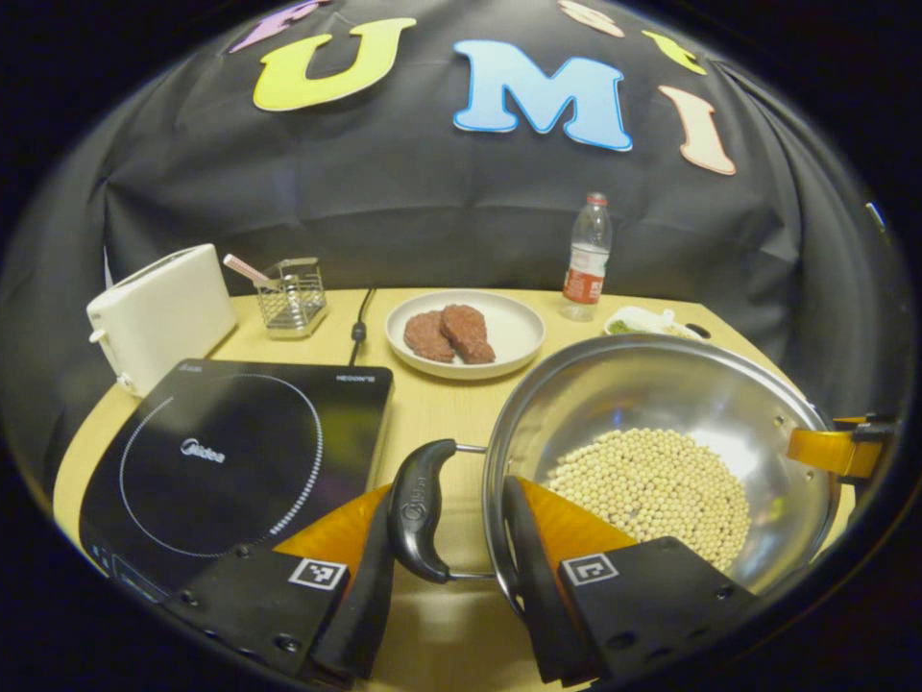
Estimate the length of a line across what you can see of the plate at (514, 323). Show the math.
Real size: about 21.2 cm
Edges: (387, 334), (545, 334)
Apparent size = 545 - 387 = 158 px
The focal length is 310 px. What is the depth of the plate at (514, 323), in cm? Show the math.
Distance from the camera = focal length * real size / apparent size = 310 * 21.2 / 158 = 41.6 cm
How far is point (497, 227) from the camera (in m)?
0.50
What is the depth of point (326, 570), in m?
0.06
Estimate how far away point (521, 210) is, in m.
0.48
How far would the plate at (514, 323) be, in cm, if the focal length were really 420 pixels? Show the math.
Distance from the camera = focal length * real size / apparent size = 420 * 21.2 / 158 = 56.4 cm
